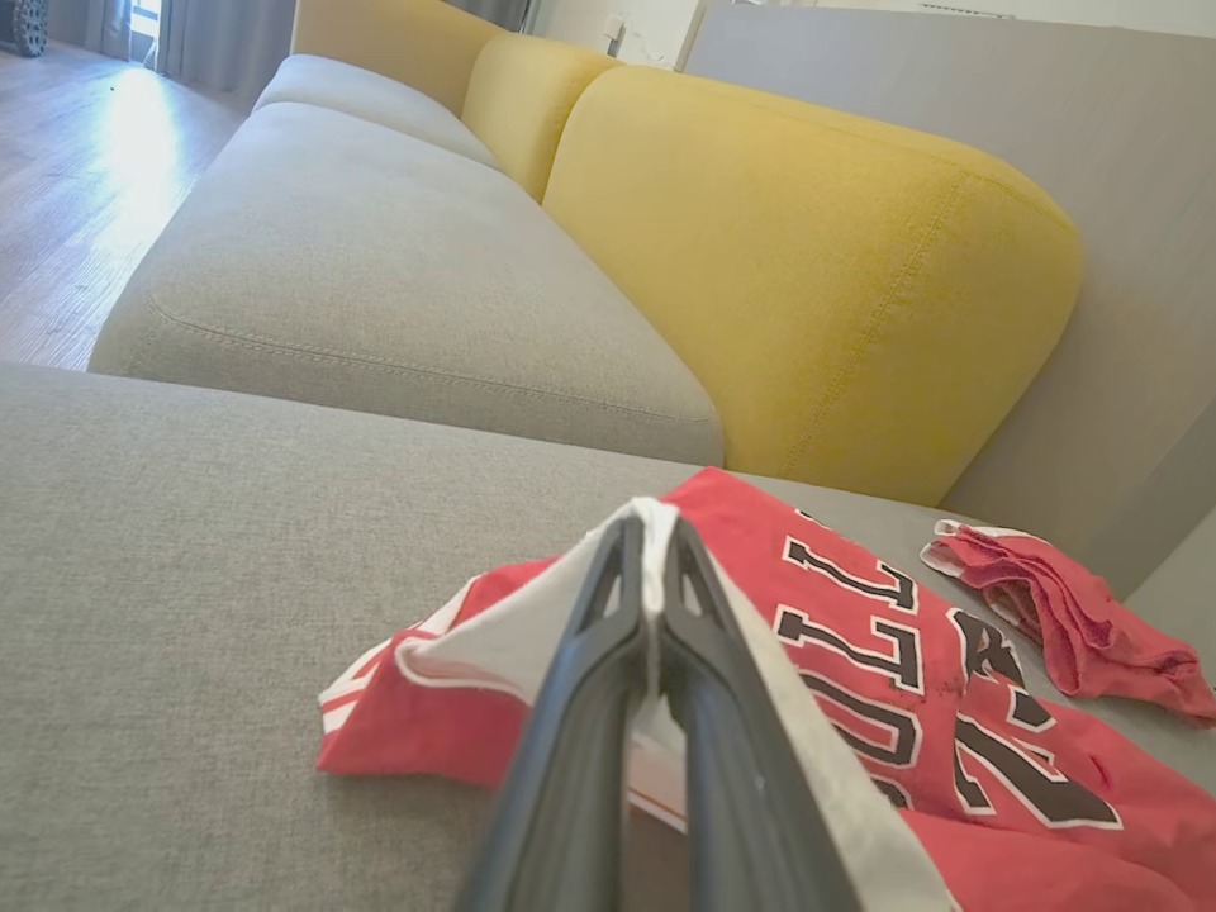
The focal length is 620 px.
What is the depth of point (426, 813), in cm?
17.2
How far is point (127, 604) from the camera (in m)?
0.19
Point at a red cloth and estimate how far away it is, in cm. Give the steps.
Pixel: (1111, 656)
Opposite edges: (948, 535), (1201, 725)
Size in the image = sqrt((1201 - 948)^2 + (725 - 535)^2) = 316 px
Actual size: about 20.4 cm
Distance from the camera = focal length * actual size / size in the image = 620 * 20.4 / 316 = 40.0 cm
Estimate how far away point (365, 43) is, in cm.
219.7
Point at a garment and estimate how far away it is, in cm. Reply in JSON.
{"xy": [1060, 825], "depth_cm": 22.8}
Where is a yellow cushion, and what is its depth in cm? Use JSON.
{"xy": [841, 257], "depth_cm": 63.2}
